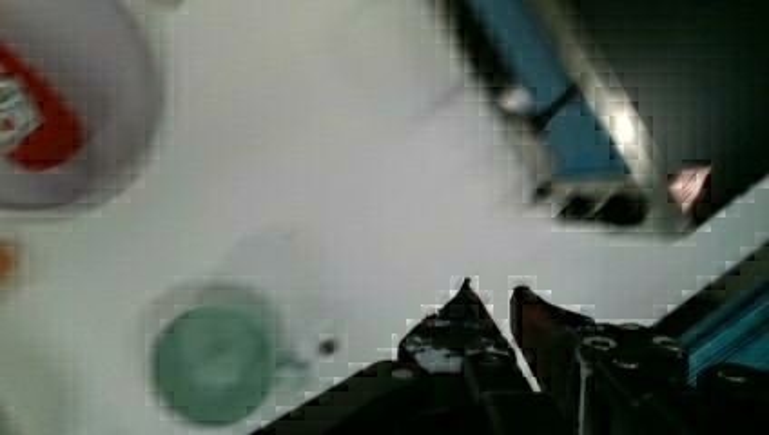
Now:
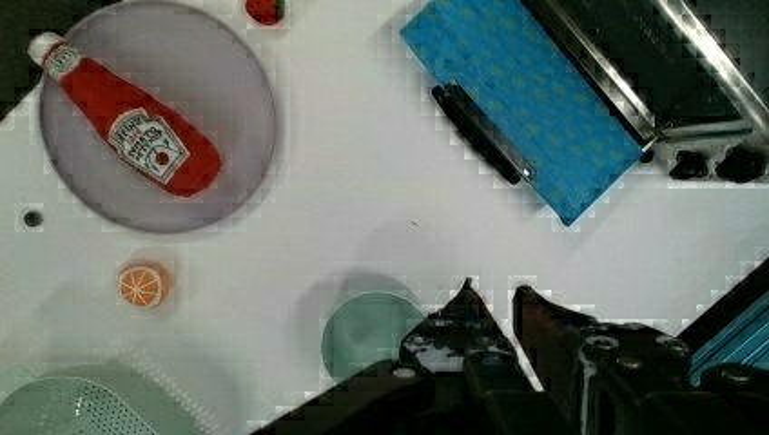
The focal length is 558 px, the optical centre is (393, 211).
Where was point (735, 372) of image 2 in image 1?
on the gripper
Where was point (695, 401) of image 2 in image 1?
on the gripper
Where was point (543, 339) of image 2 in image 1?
on the gripper
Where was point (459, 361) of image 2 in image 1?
on the gripper
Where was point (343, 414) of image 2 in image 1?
on the gripper
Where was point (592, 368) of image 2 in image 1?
on the gripper
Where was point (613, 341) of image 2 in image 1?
on the gripper
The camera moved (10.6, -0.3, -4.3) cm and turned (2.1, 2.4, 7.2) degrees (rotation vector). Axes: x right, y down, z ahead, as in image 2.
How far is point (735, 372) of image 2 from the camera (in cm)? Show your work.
Same point in image 1: it moves with the camera, so can't triangulate
Depth by eye ≈ 11.0 cm
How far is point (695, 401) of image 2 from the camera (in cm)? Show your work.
Same point in image 1: it moves with the camera, so can't triangulate
Depth by eye ≈ 8.7 cm
